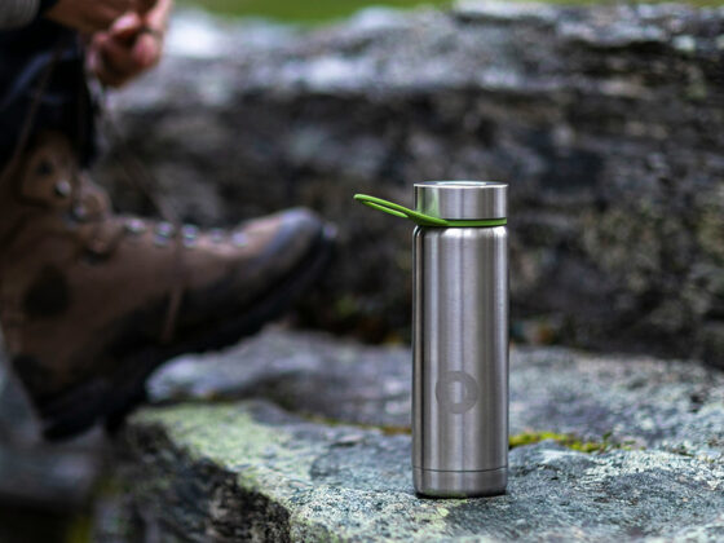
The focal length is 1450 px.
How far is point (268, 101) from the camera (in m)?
1.634
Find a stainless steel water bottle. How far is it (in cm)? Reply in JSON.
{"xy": [458, 336], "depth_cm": 101.3}
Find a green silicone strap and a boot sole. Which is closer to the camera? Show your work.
Green silicone strap: at (423, 216), depth ≈ 101.0 cm
Boot sole: at (150, 358), depth ≈ 137.3 cm
Compare the depths: 101.0 < 137.3
Answer: green silicone strap
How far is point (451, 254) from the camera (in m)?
1.010
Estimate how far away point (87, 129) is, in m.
1.363
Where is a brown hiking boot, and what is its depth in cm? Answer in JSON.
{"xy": [120, 285], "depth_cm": 134.8}
